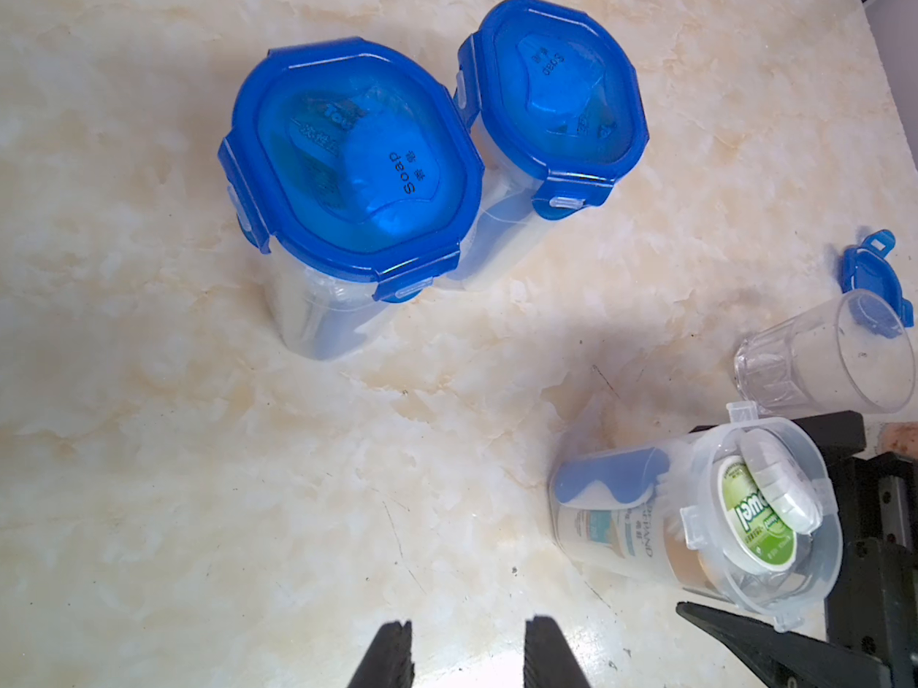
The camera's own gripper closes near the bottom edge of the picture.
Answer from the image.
- Work out how far left or right the green label at 756,526 is from the claw.
- right 12.0 cm
- Which way should I jog the tool to line it up with the blue lid at 347,155, left or right?
- left
- What distance separates the green label at 756,526 from the camera?
- 20.1 cm
